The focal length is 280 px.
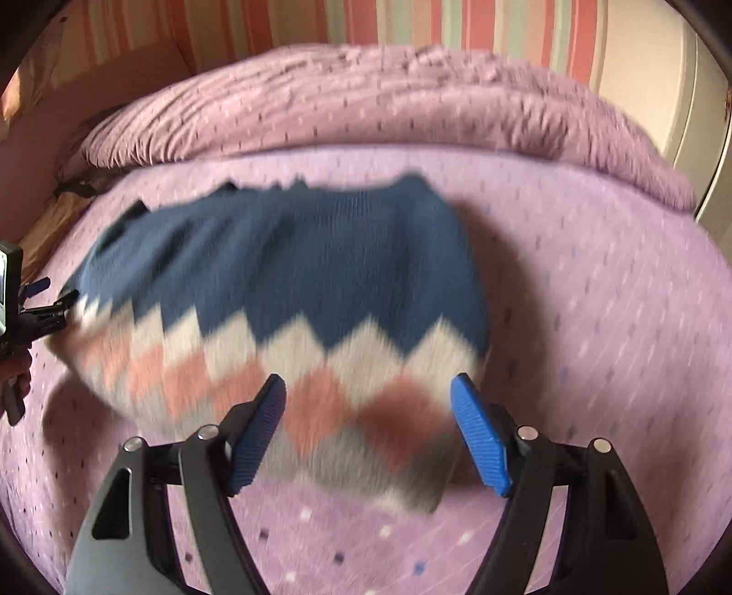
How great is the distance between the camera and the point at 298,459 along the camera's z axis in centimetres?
15.4

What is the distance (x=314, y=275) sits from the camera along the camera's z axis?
8.34 inches

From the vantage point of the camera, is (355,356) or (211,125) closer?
(355,356)

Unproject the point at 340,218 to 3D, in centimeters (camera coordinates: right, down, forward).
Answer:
(-2.3, -7.4, 24.3)

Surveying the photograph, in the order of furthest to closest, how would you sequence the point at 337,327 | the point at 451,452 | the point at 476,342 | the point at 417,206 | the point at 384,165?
the point at 384,165
the point at 417,206
the point at 337,327
the point at 476,342
the point at 451,452

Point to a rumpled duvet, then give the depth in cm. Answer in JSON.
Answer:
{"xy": [366, 105], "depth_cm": 37.8}

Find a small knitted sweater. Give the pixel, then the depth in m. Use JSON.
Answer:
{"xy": [292, 284], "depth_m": 0.209}

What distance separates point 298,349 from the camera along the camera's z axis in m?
0.182

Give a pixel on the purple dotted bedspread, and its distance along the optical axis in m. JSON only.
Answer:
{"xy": [595, 320], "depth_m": 0.212}

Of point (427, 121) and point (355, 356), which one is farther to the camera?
point (427, 121)

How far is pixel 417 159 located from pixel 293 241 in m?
0.270

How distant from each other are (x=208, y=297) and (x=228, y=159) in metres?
0.404

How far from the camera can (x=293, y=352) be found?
18.1cm

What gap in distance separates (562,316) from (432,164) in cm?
28.5

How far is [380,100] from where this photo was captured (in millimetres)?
376

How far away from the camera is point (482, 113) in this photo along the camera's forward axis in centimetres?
36.2

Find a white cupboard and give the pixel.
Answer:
[686, 114]

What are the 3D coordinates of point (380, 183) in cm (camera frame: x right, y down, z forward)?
(1.8, -15.6, 35.0)

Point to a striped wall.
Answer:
(411, 23)

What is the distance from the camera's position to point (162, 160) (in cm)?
48.7

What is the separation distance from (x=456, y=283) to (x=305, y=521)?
0.190 m

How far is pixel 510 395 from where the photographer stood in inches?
7.29
